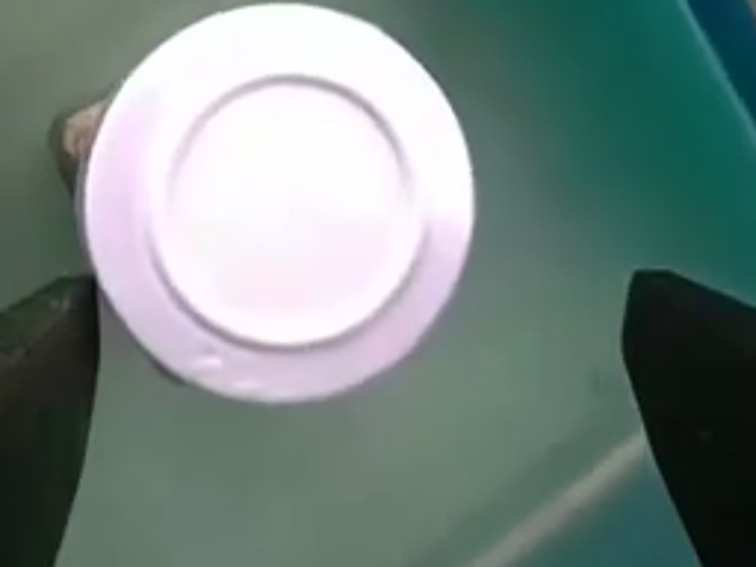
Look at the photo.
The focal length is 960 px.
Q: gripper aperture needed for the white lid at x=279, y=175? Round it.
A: That'd be about 0.04 m.
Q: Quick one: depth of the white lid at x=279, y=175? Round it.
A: Roughly 0.11 m.
